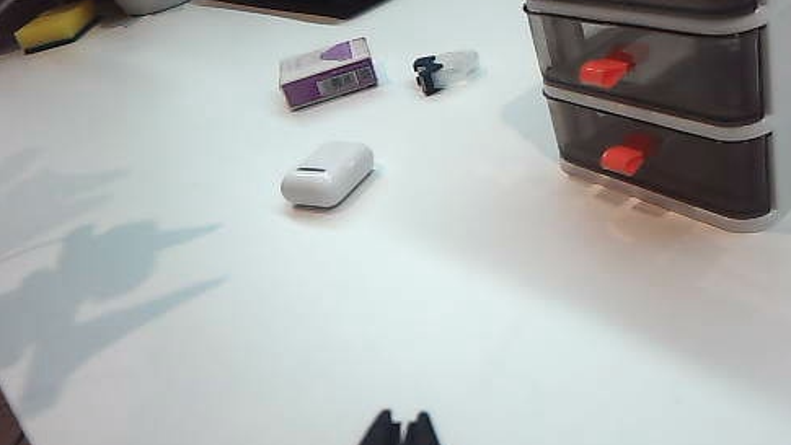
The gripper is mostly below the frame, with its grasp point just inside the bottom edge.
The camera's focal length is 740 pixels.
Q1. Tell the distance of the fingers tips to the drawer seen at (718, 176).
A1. Approximately 268 mm.

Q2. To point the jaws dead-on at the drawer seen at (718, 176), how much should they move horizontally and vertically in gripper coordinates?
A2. Right: 114 mm and down: 102 mm.

